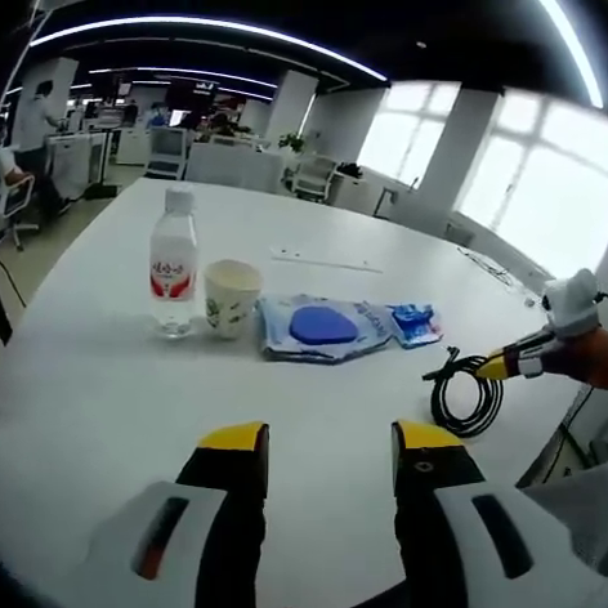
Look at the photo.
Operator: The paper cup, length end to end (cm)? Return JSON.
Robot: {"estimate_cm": 9.6}
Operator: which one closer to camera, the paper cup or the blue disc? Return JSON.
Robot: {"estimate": "paper cup"}
